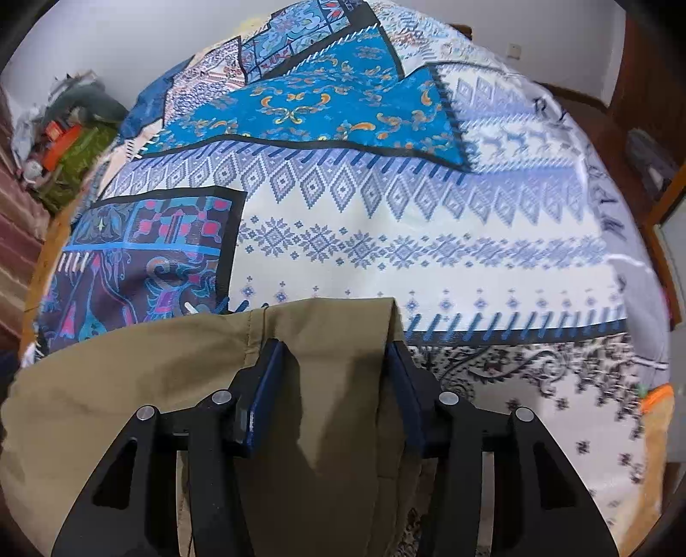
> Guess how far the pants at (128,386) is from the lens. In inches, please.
Maybe 2.9 inches.
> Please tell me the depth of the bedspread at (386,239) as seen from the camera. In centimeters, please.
Approximately 14.5 centimeters.
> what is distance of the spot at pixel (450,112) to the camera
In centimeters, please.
Depth: 16.4 centimeters.
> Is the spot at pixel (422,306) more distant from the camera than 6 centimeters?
yes
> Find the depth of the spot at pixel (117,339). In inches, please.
I'd estimate 3.4 inches.
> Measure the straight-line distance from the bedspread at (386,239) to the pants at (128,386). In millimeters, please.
Just about 145 millimeters.
